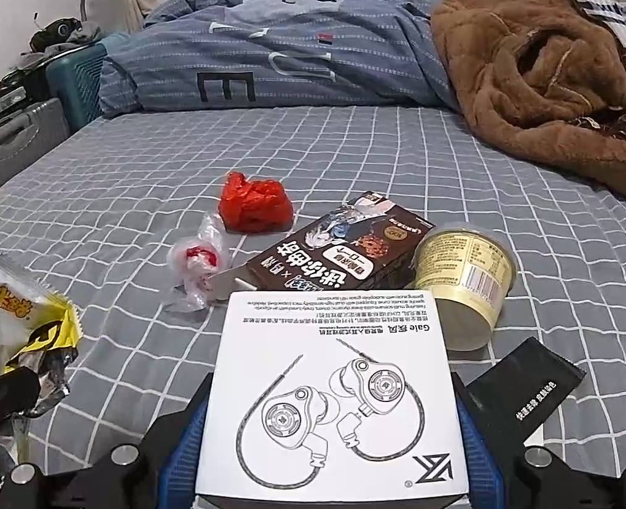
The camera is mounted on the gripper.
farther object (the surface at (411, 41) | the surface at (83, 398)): The surface at (411, 41)
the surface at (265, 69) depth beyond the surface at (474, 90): 14.8 centimetres
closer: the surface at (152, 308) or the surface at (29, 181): The surface at (152, 308)
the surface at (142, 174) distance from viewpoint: 60.9 centimetres
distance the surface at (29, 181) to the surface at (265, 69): 60.5 centimetres
